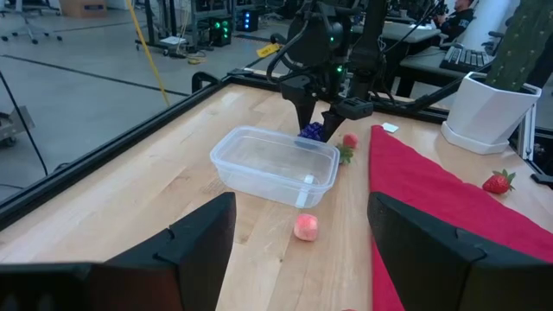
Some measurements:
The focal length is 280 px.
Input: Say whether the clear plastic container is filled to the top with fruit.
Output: No, the clear container looks empty.
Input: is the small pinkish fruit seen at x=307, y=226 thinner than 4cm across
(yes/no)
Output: Yes.
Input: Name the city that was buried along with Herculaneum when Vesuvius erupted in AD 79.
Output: Pompeii.
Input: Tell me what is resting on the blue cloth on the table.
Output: The cloth is red; a strawberry is on it.
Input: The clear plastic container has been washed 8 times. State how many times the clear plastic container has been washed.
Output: 8 times.
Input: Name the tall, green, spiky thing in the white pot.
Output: A cactus.
